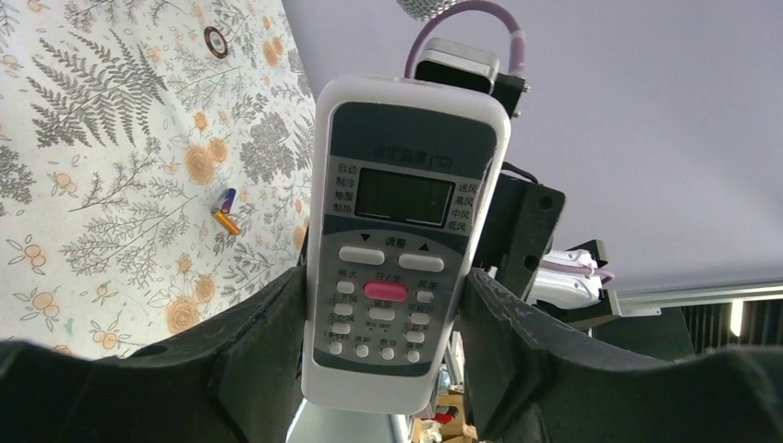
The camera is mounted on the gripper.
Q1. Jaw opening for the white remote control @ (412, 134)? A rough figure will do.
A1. 2 inches.

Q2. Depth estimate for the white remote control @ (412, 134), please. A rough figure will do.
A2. 4 inches.

